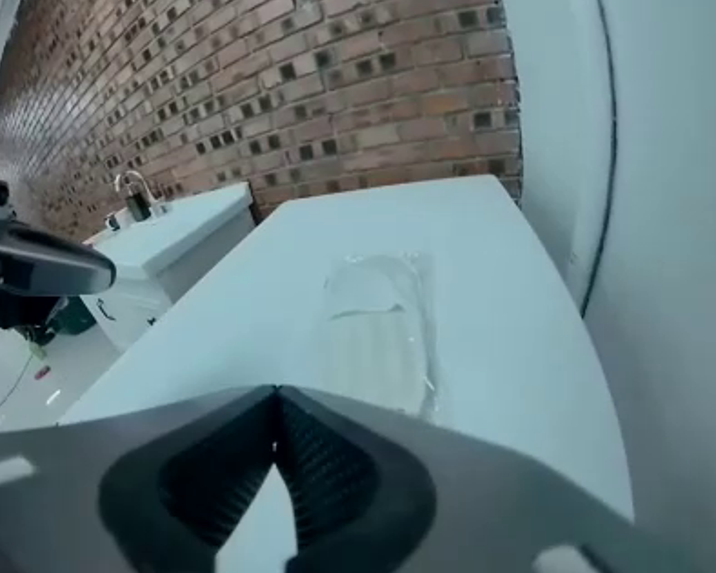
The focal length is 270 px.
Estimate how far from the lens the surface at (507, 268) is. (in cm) Approx. 37.5 centimetres.
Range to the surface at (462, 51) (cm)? Approx. 52.0 centimetres.
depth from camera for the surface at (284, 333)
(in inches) Approx. 13.4 inches.
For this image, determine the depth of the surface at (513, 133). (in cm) Approx. 61.8 centimetres.
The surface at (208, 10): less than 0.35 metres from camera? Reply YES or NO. NO.
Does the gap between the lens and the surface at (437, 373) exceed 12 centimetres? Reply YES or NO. YES.
